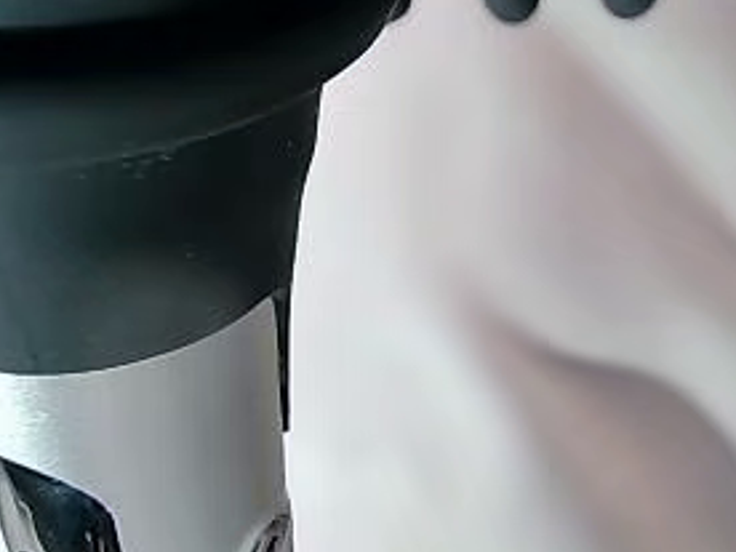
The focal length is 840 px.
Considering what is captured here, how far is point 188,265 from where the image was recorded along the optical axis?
0.226 feet

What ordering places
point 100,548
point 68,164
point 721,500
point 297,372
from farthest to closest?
1. point 297,372
2. point 721,500
3. point 100,548
4. point 68,164

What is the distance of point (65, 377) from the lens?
7.2 cm

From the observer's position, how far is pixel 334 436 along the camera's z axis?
0.348m

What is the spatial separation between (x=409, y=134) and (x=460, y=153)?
2.6 centimetres

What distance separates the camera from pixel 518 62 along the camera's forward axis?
0.300m

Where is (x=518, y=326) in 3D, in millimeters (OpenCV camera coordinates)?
(54, 18, 294)

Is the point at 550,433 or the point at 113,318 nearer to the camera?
the point at 113,318

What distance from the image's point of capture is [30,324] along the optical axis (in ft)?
0.226

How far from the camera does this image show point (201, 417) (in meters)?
0.076

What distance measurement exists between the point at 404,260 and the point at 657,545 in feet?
0.448

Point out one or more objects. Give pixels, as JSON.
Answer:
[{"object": "draped bed skirt", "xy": [713, 417]}]

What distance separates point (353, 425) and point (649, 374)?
0.121 meters

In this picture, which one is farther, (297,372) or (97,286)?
(297,372)

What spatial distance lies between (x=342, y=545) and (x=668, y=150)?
0.196 metres

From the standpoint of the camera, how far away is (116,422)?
0.242 feet

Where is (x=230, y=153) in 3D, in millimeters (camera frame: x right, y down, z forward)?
(-10, -9, 65)

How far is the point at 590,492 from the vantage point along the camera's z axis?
280 mm
